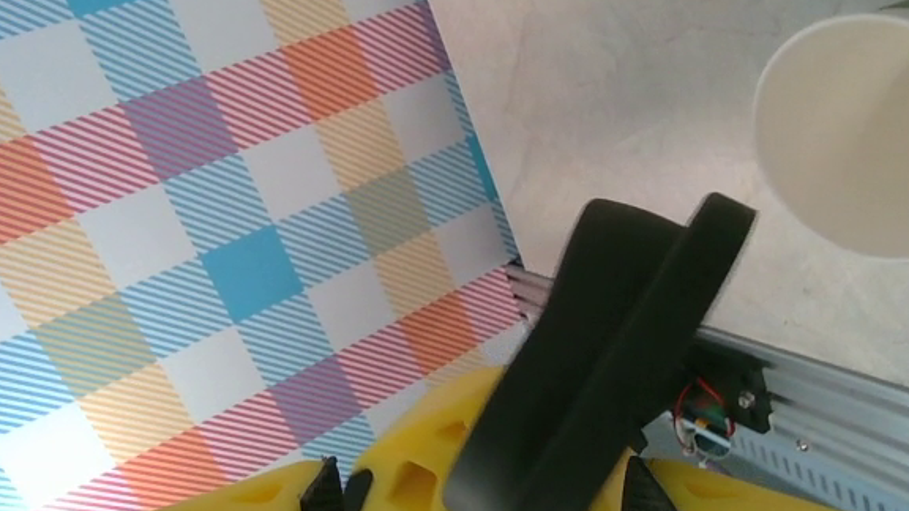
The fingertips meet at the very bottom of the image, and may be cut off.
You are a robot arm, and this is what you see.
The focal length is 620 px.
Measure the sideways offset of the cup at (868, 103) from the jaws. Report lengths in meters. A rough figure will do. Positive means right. +0.16
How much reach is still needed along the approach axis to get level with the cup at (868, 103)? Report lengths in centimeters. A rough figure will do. 19
